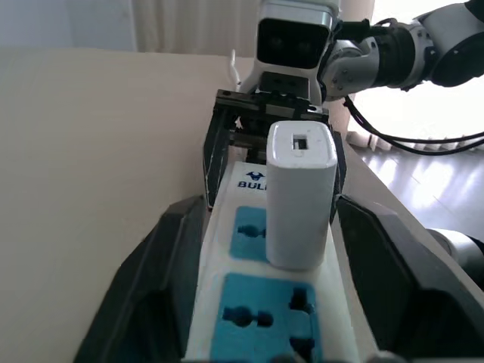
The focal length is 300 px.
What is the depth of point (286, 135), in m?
0.104
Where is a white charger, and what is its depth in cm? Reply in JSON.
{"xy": [301, 149], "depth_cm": 9.6}
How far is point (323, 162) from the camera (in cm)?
8.7
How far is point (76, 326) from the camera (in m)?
0.124
